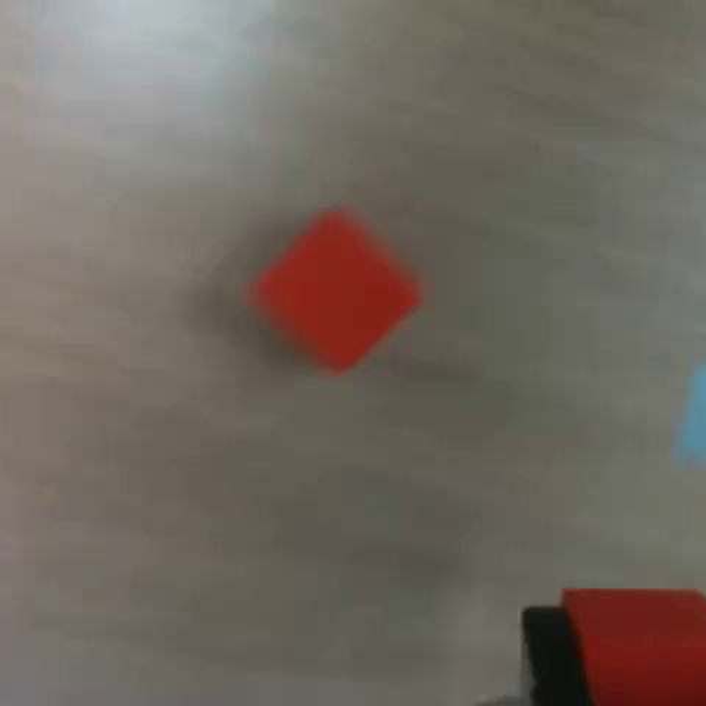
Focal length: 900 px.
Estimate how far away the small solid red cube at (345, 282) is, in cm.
17.4
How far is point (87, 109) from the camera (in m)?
0.19
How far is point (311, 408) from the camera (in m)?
0.21
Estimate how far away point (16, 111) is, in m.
0.19
